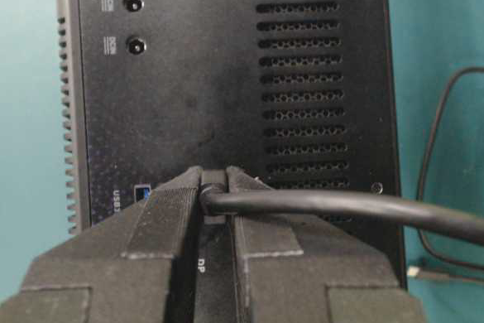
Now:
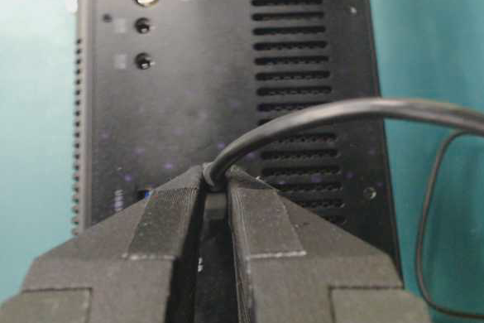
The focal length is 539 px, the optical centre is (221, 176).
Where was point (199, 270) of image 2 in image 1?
[203, 270]
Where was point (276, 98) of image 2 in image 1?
[281, 85]
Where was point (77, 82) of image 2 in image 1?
[63, 67]
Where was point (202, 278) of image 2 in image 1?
[205, 278]
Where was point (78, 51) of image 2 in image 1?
[61, 32]
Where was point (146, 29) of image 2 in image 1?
[137, 5]
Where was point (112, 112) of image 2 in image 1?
[104, 104]
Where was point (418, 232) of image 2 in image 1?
[413, 173]
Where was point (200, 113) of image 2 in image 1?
[199, 104]
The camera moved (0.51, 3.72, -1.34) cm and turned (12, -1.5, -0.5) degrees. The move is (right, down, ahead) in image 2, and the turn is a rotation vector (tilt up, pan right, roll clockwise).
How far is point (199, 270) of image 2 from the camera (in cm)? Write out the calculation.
Same point in image 1: (203, 270)
Lens distortion: small
With the camera's turn undone = (203, 270) rotated by (-12, 1.5, 0.5) degrees = (215, 392)
Shift in y = 392 - 270 = 122 px
Pixels from centre = 392 - 176 = 216 px
Depth = (focal length * move down - pixels from centre * move ahead) / shift = (539 * 3.72 - 216 * (-1.34)) / 122 = (2005.08 - (-289.44)) / 122 = 2294.52 / 122 = 18.8 cm
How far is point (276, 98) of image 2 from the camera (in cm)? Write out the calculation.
Same point in image 1: (281, 85)
Lens distortion: small
With the camera's turn undone = (281, 85) rotated by (-12, 1.5, 0.5) degrees = (295, 199)
Shift in y = 199 - 98 = 101 px
Pixels from centre = 199 - 176 = 23 px
Depth = (focal length * move down - pixels from centre * move ahead) / shift = (539 * 3.72 - 23 * (-1.34)) / 101 = (2005.08 - (-30.82)) / 101 = 2035.9 / 101 = 20.2 cm
